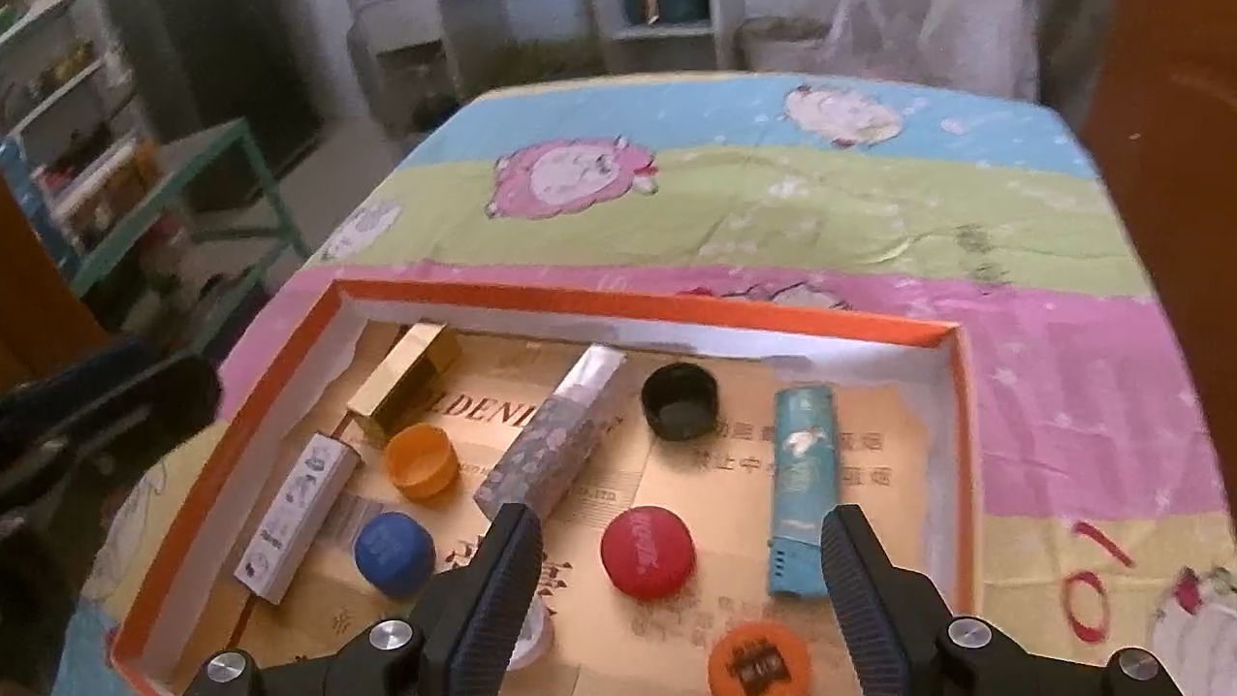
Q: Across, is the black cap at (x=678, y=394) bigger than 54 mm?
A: no
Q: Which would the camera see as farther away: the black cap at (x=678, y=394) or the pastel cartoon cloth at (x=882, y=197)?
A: It's the pastel cartoon cloth.
